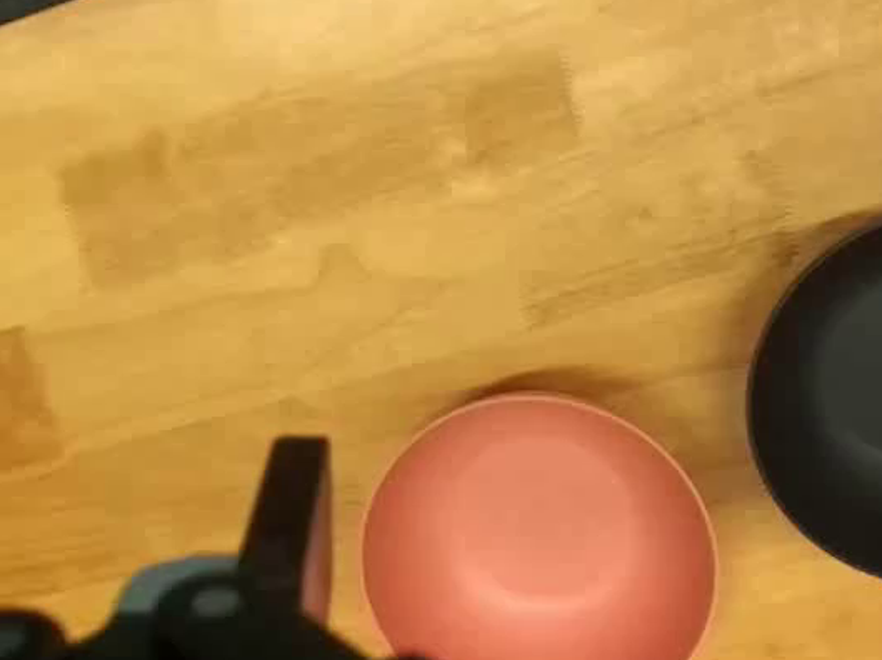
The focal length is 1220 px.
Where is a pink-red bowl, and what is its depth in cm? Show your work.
Location: (539, 530)
Edges: (389, 470), (699, 638)
Span in the image = √((699 - 389)² + (638 - 470)²) = 353 px
Physical span ≈ 17.3 cm
Depth = focal length × physical span / span in the image = 1220 × 17.3 / 353 = 59.8 cm
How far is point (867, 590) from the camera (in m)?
0.613
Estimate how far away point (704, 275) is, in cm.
59.1
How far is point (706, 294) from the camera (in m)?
0.593
